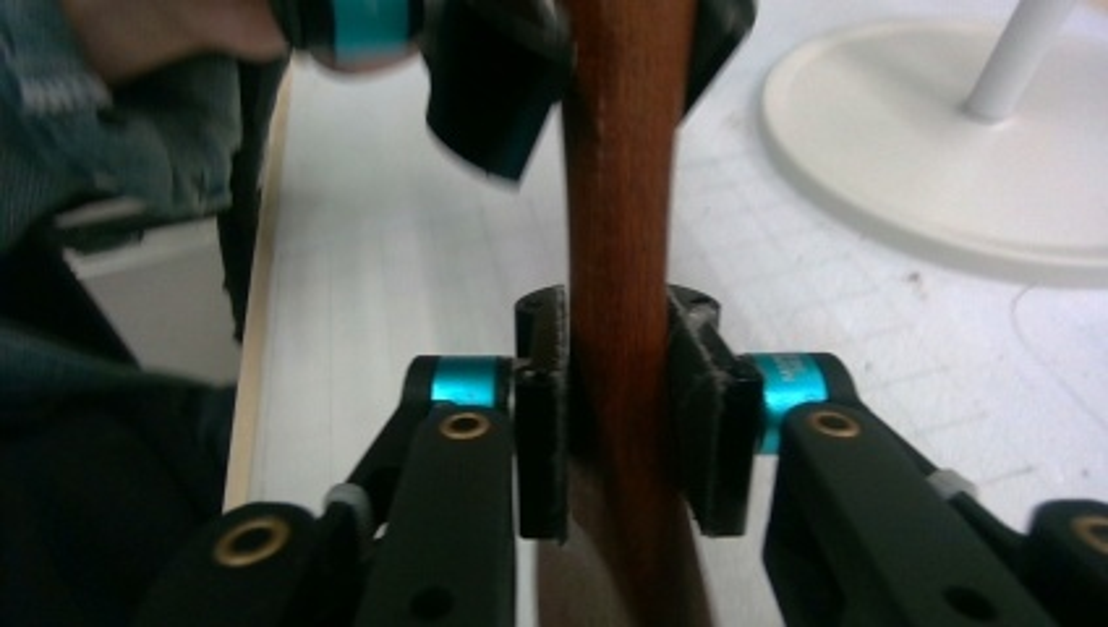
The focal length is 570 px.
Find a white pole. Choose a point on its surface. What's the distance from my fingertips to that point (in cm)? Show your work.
Where the fingertips would meet: pixel (598, 346), depth: about 11.2 cm
White pole: pixel (1002, 71), depth: about 25.5 cm
Ahead = object depth - fingertip depth = 25.5 - 11.2 = 14.3 cm
Right of the fingertips: about 19.4 cm
Down from the fingertips: about -11.5 cm
Distance = sqrt(ahead^2 + right^2 + down^2) = sqrt(14.3^2 + 19.4^2 + (-11.5)^2) = 26.7 cm
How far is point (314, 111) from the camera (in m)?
0.349
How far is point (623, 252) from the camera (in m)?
0.087
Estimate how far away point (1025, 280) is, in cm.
21.8
